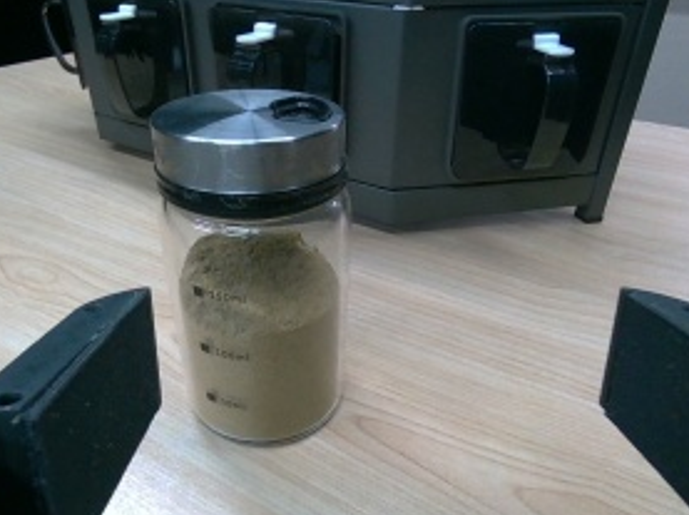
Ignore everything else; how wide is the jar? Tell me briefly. Roughly 0.053 meters.
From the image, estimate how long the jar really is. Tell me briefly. 0.119 meters.
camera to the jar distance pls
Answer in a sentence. The camera is 0.159 meters from the jar.
